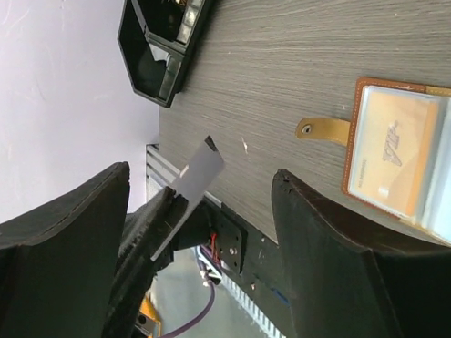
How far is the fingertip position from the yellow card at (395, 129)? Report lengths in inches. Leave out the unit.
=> 7.3
